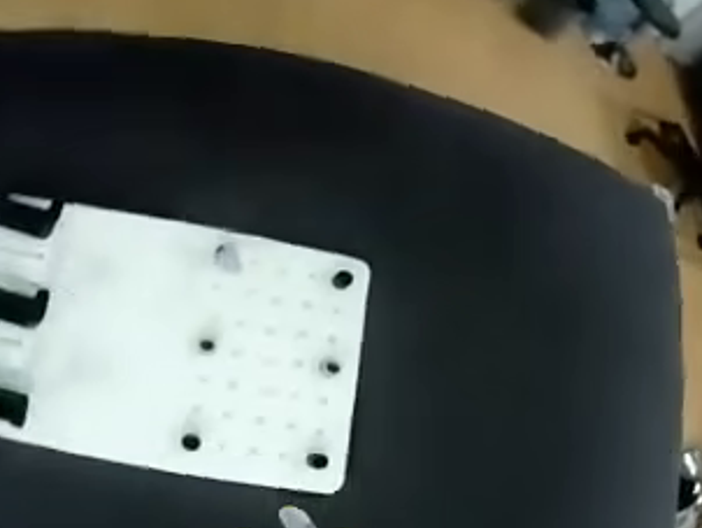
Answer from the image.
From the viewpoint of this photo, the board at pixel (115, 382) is 0.27 m away.
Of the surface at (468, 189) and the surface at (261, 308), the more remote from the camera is the surface at (468, 189).
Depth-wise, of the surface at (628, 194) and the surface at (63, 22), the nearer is the surface at (628, 194).
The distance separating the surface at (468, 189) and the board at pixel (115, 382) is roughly 0.31 m.
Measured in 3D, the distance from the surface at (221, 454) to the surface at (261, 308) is 0.10 m.
